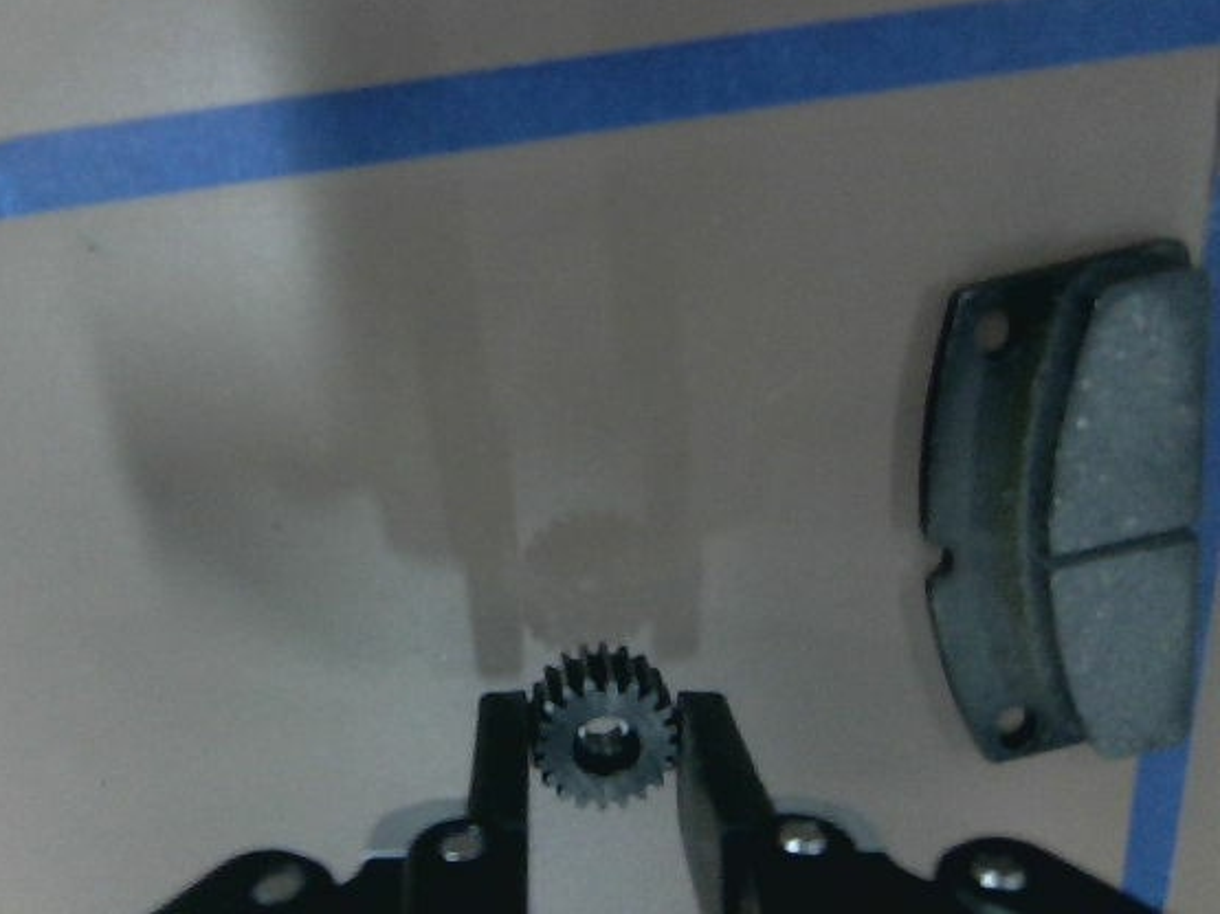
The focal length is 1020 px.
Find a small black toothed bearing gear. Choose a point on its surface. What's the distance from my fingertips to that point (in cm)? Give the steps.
Where the fingertips would meet: pixel (601, 756), depth: about 16.0 cm
Small black toothed bearing gear: pixel (601, 706), depth: about 14.8 cm
Ahead = object depth - fingertip depth = 14.8 - 16.0 = -1.2 cm
Right of the fingertips: about -0.1 cm
Down from the fingertips: about -1.2 cm
Straight-line distance = sqrt(ahead^2 + right^2 + down^2) = sqrt((-1.2)^2 + (-0.1)^2 + (-1.2)^2) = 1.7 cm
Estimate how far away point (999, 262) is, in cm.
14.9
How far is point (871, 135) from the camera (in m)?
0.140
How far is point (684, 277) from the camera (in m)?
0.146
